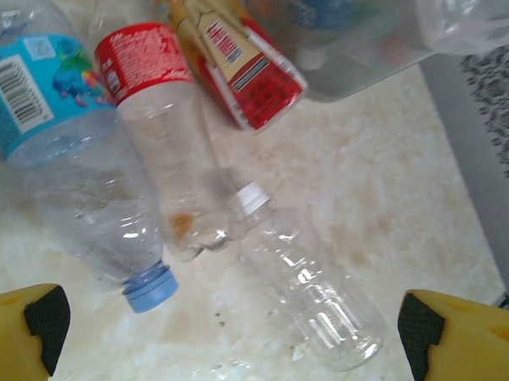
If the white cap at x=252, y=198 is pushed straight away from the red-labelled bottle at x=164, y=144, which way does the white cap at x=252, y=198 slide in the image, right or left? right
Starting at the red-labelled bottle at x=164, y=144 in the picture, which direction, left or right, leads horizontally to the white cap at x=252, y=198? right
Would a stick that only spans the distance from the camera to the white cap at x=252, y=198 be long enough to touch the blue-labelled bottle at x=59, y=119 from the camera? yes
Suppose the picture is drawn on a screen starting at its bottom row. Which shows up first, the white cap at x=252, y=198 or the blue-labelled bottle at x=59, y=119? the white cap
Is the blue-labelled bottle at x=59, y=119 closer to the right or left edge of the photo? left
